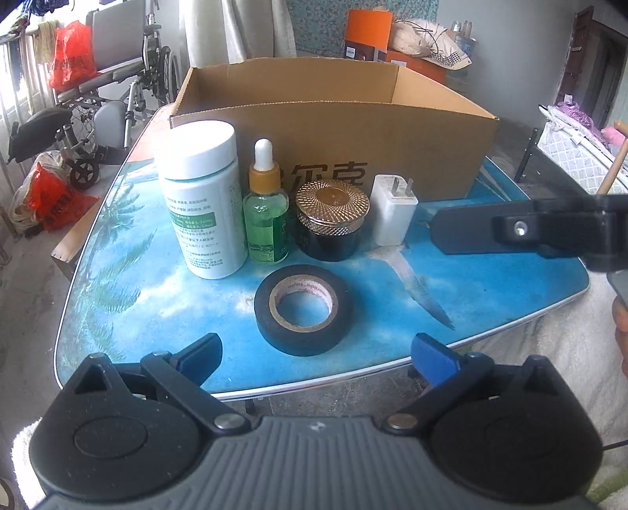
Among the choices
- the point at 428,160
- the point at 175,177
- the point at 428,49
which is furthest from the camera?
the point at 428,49

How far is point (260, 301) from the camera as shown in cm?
19.2

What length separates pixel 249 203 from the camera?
18.8 centimetres

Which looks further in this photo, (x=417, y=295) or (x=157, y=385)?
(x=417, y=295)

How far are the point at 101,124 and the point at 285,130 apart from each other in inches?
40.29

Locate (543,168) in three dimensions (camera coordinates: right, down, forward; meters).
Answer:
(1.713, -0.748, 1.619)

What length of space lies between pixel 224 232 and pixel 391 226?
0.134 metres

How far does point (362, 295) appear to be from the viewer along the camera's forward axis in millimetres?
219

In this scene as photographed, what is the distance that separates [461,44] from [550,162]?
1167mm

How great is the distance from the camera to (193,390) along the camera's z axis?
7.3 centimetres

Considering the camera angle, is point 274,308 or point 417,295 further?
point 417,295

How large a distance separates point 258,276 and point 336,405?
0.485 m

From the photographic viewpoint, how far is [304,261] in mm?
236

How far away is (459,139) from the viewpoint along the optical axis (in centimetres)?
24.6

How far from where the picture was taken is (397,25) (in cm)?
102.6

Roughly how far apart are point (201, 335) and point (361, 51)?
64.59 inches

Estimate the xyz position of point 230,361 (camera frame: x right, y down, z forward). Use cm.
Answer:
(-5.6, 6.0, 17.7)

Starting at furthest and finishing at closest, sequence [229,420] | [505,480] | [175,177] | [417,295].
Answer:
[417,295] → [175,177] → [229,420] → [505,480]

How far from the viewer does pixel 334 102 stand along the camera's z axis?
0.189 metres

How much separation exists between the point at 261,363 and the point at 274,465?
0.451 feet

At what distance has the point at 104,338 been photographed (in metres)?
0.173

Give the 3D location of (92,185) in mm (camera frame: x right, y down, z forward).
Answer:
(-1100, -405, 1087)

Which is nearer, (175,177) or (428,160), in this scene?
(175,177)
